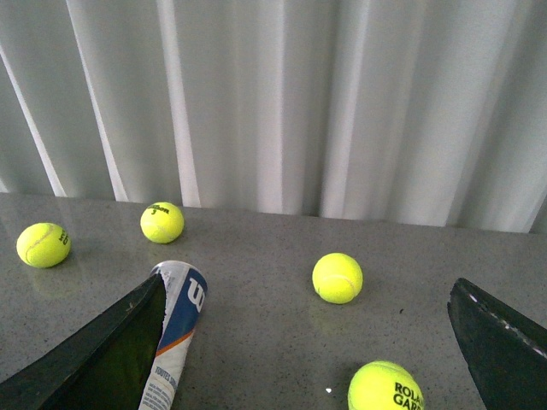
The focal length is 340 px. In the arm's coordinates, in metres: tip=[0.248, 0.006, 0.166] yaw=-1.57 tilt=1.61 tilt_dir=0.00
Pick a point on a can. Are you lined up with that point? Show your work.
Can: pixel (175, 334)
Spot straight below the gripper: below the image
Gap right in the image ~ -0.114 m
Gap up in the image ~ 0.172 m
Image right, in the arm's axes = (cos(yaw), sin(yaw)) = (cos(-1.57), sin(-1.57)) = (0.001, -1.000)
Image up, in the arm's axes = (-sin(yaw), cos(yaw)) = (1.000, 0.001)
Move = gap right * image right + gap up * image up = -0.114 * (0.001, -1.000) + 0.172 * (1.000, 0.001) = (0.172, 0.114) m
Goal = tip + move = (0.248, 0.006) + (0.172, 0.114) = (0.420, 0.120) m
Length of the move = sqrt(0.172**2 + 0.114**2) = 0.206 m
Lined up (within 0.02 m)? 0.206 >= 0.02, so no
